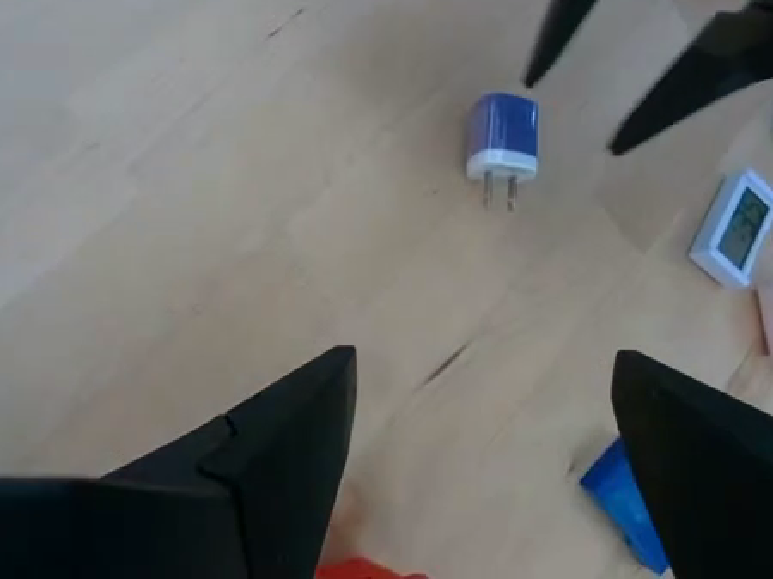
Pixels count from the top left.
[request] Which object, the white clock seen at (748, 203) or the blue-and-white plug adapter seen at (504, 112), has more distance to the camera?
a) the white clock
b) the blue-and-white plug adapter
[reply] a) the white clock
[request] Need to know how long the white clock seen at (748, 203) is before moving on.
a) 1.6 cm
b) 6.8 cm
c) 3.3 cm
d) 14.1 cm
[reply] b) 6.8 cm
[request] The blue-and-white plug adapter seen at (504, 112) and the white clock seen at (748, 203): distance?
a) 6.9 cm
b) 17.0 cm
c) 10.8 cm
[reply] b) 17.0 cm
